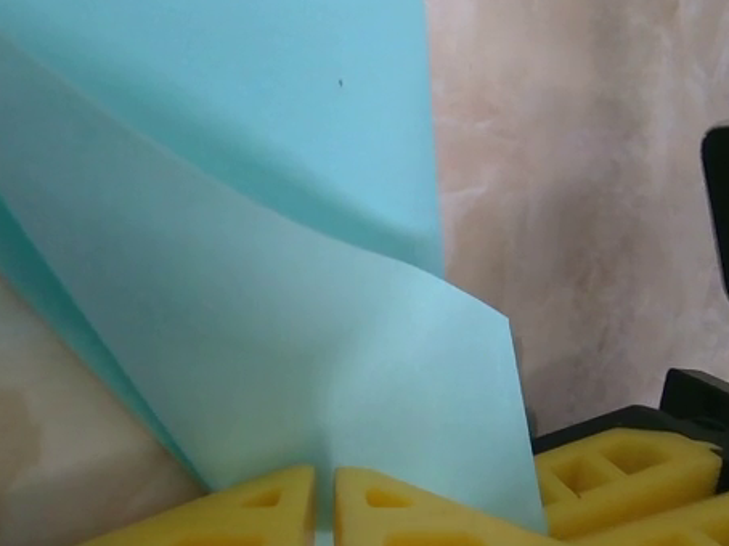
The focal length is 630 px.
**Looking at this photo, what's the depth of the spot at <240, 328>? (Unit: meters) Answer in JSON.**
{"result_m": 0.079}

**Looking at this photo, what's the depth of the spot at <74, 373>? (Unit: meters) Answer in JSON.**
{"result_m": 0.069}

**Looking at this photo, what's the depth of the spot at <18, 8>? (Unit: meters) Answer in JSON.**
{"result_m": 0.058}

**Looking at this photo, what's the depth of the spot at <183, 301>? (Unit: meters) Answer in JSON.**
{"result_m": 0.073}

